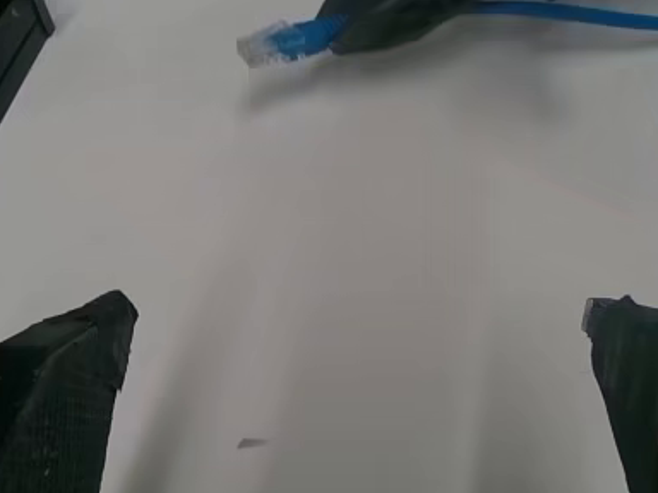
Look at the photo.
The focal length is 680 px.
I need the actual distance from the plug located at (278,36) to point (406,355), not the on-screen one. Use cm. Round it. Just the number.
12
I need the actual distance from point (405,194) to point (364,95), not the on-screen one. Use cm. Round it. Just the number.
5
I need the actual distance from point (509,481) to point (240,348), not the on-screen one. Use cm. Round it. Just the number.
8
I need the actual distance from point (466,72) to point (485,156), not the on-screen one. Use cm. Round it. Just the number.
4
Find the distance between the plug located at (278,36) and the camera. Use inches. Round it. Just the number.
9
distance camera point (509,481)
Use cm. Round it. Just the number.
15
